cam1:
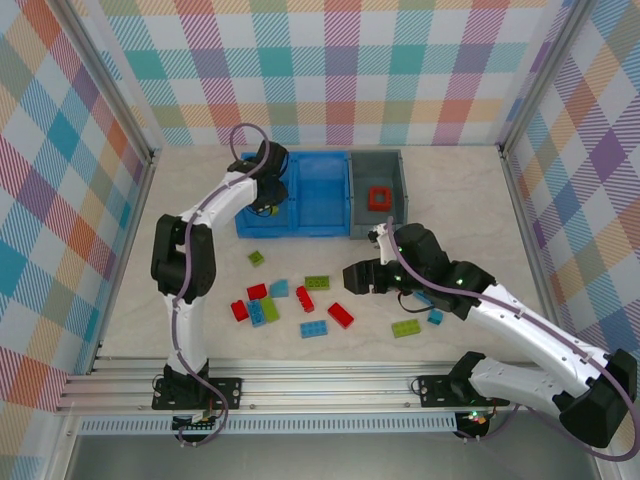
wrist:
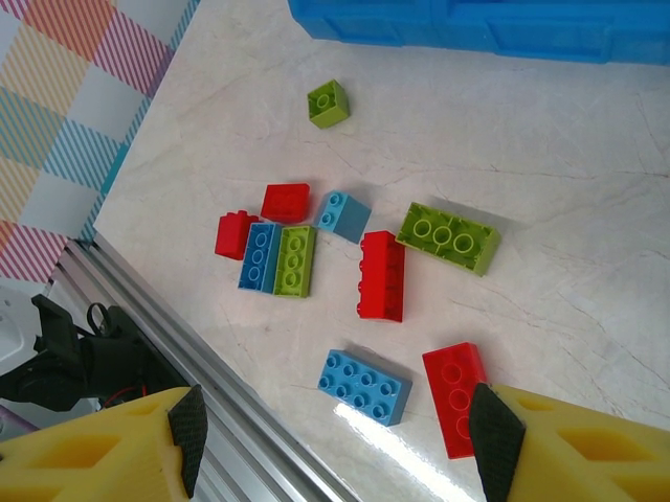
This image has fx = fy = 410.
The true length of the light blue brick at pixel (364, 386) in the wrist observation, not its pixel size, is 6.6 cm.
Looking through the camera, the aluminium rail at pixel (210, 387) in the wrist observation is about 40.4 cm away.
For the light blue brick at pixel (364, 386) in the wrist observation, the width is 3.2 cm.
